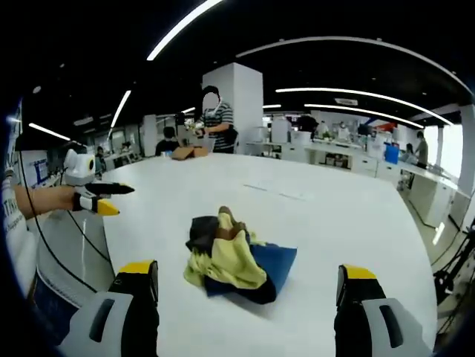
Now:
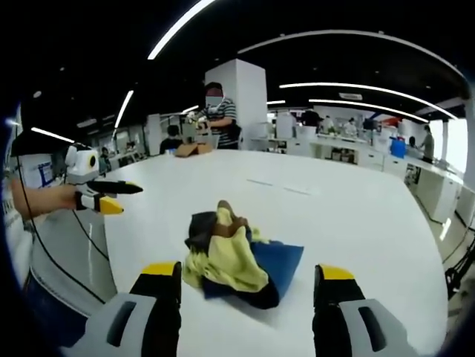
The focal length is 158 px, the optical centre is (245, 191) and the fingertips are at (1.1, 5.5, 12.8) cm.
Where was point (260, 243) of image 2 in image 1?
[258, 245]
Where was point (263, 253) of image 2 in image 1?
[261, 255]
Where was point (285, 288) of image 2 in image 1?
[281, 285]
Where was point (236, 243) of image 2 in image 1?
[237, 245]
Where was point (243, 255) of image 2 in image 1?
[243, 256]
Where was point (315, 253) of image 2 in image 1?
[308, 254]
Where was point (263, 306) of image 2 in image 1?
[261, 302]
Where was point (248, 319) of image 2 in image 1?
[247, 314]
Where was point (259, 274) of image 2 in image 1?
[258, 272]
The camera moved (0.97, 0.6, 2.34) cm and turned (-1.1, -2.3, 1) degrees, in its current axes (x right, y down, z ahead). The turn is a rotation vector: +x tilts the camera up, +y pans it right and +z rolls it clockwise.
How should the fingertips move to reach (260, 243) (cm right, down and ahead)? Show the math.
In image 1: (258, 245)
Lens distortion: small
With the camera's turn undone = (258, 245) rotated by (1.1, 2.3, -1) degrees = (265, 242)
Parallax in x = 265 - 260 = 5 px, too small to triangulate
Estimated depth: about 21.9 cm
Right of the camera: about 2.2 cm
Down from the camera: about 7.5 cm
From the fingertips = (right, down, depth) - fingertips = (2.2, 7.5, 21.9) - (1.1, 5.5, 12.8) = (1.1, 2.0, 9.1) cm
Is that point where the fingertips would close? no
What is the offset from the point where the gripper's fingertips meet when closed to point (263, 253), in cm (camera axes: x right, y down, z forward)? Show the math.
In image 1: (261, 255)
Lens distortion: small
With the camera's turn undone = (261, 255) rotated by (1.1, 2.3, -1) degrees = (268, 251)
Parallax in x = 268 - 263 = 5 px, too small to triangulate
Estimated depth: about 19.5 cm
Right of the camera: about 2.4 cm
Down from the camera: about 8.2 cm
From the fingertips = (right, down, depth) - fingertips = (2.4, 8.2, 19.5) - (1.1, 5.5, 12.8) = (1.3, 2.7, 6.7) cm
Is that point where the fingertips would close? no
